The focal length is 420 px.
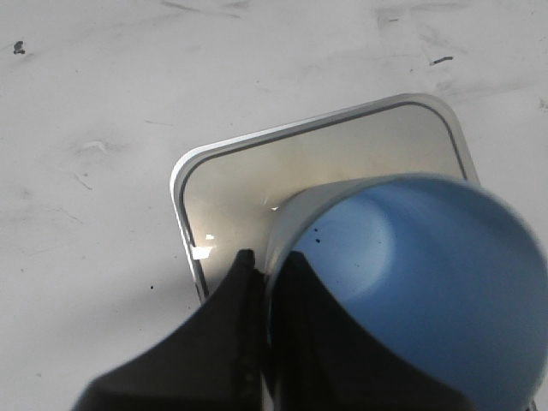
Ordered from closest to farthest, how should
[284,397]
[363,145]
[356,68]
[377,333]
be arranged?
[284,397], [377,333], [363,145], [356,68]

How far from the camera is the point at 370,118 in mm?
202

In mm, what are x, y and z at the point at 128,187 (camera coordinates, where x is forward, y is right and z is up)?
(227, -79, 0)

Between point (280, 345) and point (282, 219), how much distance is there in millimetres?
91

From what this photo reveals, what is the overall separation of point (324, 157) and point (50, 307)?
0.521ft

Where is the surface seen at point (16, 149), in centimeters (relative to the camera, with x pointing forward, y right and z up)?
(22.4, -13.7, 2.0)

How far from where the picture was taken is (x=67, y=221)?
223mm

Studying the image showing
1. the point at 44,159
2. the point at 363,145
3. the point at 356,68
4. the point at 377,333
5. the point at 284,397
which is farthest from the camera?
the point at 356,68

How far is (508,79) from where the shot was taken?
253 millimetres

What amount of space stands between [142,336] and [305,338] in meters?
0.168

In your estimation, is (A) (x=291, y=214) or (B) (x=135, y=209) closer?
(A) (x=291, y=214)

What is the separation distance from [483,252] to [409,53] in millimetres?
139

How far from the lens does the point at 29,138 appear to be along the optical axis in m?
0.226

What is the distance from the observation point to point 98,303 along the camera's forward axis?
0.219 metres

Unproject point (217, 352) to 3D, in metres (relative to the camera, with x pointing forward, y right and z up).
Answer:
(0.070, -0.010, -0.027)

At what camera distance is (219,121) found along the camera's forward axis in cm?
23.4

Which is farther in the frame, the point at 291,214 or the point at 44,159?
the point at 44,159

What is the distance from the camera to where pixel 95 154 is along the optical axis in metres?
0.227

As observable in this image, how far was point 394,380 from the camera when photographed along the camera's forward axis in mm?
63

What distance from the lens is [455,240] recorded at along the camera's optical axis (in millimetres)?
163

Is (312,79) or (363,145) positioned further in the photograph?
(312,79)

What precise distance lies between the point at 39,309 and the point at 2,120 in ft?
0.333

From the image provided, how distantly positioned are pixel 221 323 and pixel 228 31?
0.198m
